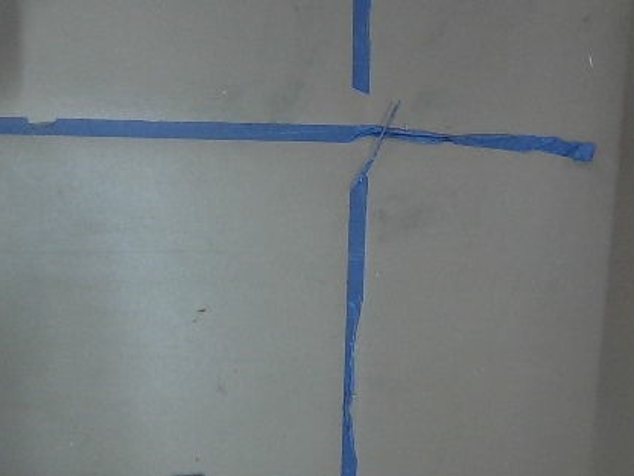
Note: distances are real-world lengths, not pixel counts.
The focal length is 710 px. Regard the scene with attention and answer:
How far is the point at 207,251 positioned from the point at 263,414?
111mm

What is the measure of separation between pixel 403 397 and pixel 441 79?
0.196 meters

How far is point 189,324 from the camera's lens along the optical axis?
1.438ft

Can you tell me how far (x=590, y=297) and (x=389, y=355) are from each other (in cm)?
12.7

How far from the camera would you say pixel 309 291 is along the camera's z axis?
428 millimetres

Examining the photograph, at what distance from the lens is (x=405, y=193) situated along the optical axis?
40.9 centimetres

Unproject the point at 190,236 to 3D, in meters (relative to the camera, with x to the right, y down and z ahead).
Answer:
(-0.074, -0.001, 0.424)

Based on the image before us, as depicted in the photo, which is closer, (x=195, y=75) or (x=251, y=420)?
(x=195, y=75)

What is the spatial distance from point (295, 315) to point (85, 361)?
13.4 centimetres

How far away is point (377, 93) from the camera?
396 millimetres

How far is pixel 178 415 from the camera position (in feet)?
1.490

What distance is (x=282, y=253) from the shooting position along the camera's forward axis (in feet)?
1.389

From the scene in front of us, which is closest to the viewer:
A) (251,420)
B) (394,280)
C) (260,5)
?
(260,5)

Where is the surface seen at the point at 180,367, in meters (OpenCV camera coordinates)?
(-0.085, 0.080, 0.446)

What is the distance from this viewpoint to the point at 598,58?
0.383 meters

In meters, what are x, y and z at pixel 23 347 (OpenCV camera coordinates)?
(-0.181, 0.068, 0.449)

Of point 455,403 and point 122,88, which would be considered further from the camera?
point 455,403

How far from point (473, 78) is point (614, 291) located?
0.154 metres

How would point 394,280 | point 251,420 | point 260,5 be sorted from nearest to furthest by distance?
point 260,5
point 394,280
point 251,420

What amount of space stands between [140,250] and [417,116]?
0.181 metres

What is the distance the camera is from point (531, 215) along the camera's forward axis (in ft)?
1.337

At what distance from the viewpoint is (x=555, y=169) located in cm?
40.0

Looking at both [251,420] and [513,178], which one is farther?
[251,420]
